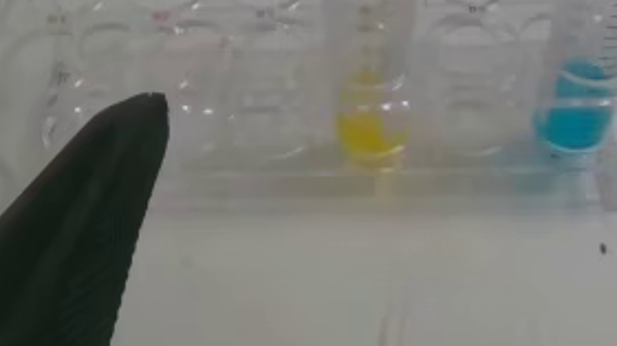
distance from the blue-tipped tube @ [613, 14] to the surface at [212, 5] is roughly 139 mm
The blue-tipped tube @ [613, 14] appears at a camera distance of 199 mm.
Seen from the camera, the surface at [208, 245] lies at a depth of 283 mm.
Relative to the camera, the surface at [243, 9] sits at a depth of 263 mm.
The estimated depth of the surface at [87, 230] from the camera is 92 mm.
